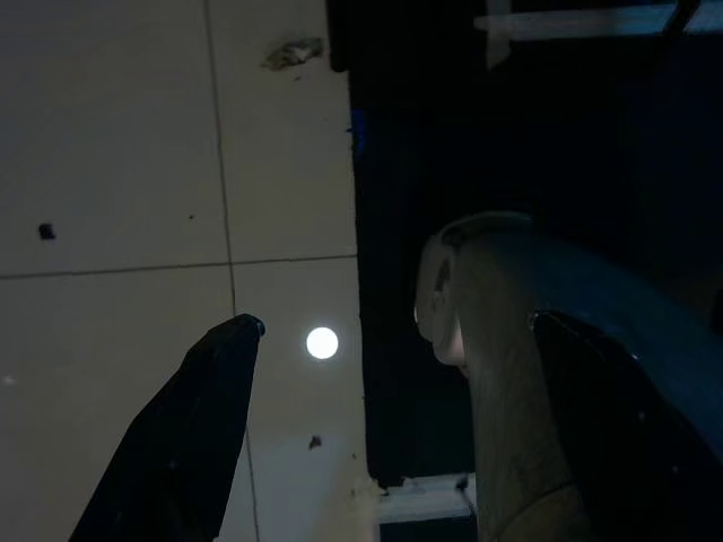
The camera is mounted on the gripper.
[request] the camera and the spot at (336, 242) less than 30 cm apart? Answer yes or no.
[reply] No.
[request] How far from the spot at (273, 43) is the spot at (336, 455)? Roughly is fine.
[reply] 64 cm.
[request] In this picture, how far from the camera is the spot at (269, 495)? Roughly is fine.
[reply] 75 cm.
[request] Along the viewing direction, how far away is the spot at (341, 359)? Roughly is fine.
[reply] 72 cm.
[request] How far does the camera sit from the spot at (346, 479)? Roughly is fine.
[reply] 74 cm.
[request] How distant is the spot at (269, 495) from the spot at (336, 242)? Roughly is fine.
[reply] 43 cm.
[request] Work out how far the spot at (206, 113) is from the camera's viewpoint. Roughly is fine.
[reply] 69 cm.
